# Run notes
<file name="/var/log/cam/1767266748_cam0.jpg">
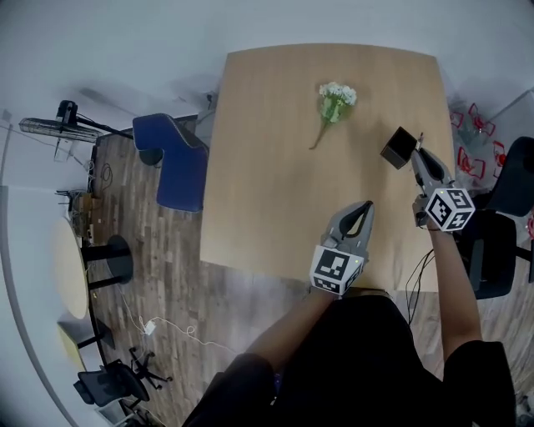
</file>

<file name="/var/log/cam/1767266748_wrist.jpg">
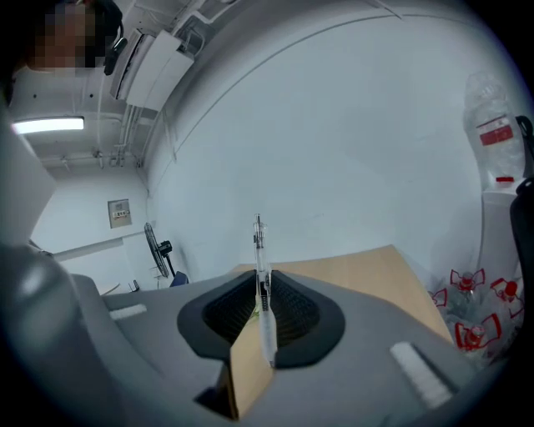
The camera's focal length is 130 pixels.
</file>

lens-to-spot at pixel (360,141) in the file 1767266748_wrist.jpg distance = 46.7 centimeters
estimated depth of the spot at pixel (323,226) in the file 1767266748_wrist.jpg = 61.6 centimeters
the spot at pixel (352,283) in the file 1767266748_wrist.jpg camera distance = 35.4 centimeters
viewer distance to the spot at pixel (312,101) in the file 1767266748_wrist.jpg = 54.4 centimeters
